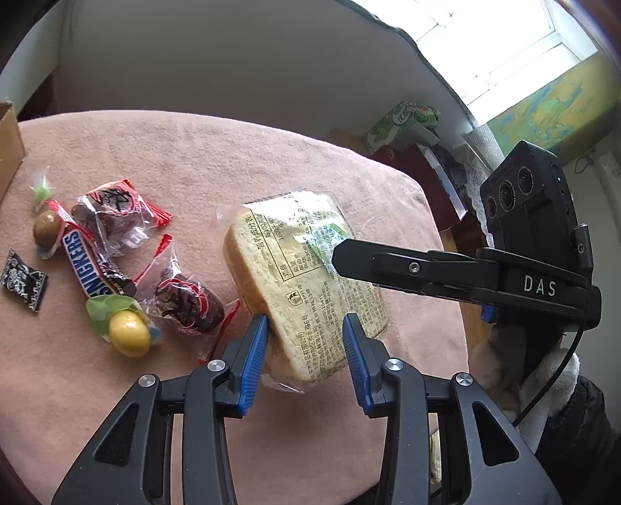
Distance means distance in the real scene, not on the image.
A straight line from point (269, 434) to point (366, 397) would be 0.118 m long.
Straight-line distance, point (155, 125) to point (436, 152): 0.986 m.
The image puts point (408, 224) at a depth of 0.321 m.
